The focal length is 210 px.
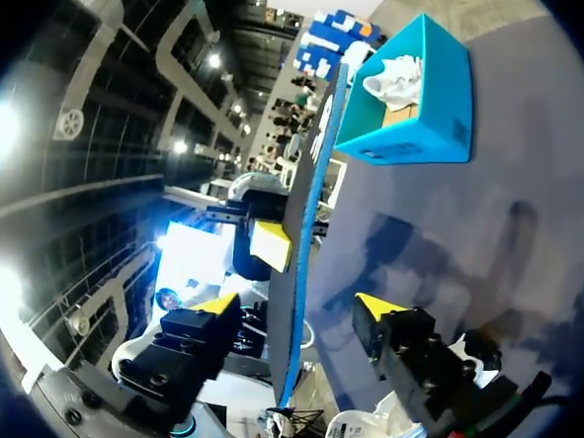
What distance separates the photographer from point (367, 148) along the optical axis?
459 millimetres

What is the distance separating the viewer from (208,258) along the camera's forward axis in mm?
1785

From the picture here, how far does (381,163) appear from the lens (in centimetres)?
53.8

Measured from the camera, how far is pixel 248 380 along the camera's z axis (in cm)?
229.3

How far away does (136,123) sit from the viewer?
371.4cm

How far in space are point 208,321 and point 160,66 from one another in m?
6.14

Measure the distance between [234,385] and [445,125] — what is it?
3.37 meters

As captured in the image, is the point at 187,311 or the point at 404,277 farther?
the point at 404,277

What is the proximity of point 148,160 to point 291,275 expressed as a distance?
6.24m

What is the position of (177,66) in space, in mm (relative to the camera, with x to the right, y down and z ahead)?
(-3198, -4178, 3926)

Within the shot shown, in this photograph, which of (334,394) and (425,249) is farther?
(334,394)

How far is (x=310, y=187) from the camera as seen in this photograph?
105mm

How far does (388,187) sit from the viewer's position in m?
0.50

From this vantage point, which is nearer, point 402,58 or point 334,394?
point 402,58

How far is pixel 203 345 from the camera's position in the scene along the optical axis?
70 millimetres

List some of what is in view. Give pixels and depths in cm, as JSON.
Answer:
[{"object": "insole", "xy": [299, 244], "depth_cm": 10.6}]

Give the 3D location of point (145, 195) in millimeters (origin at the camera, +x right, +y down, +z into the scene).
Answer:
(-4213, -681, 4893)

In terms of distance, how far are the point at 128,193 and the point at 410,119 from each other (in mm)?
6094
